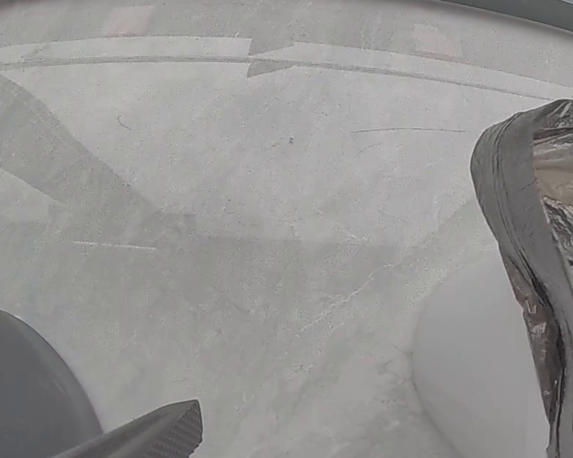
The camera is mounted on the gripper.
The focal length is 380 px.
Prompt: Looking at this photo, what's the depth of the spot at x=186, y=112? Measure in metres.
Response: 0.372

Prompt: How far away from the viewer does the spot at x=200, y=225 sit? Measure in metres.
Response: 0.344

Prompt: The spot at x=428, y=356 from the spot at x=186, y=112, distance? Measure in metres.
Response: 0.325

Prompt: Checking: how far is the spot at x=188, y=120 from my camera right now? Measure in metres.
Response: 0.370

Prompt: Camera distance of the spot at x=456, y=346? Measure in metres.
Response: 0.300

